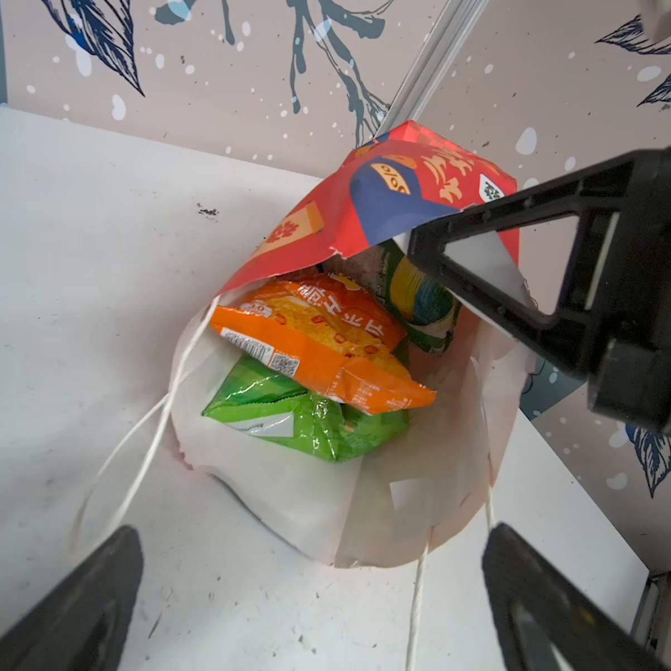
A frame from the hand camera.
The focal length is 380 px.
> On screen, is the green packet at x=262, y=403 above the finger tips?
Yes.
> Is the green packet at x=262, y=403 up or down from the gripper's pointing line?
For pointing at the green packet at x=262, y=403, the required vertical shift in the gripper frame is down.
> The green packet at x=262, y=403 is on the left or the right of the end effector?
In this image, the green packet at x=262, y=403 sits on the gripper's left.
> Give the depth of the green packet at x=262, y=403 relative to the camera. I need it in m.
The scene depth at the green packet at x=262, y=403 is 0.278 m.
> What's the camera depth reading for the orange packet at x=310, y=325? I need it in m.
In this image, the depth of the orange packet at x=310, y=325 is roughly 0.221 m.
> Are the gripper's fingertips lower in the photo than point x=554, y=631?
No.
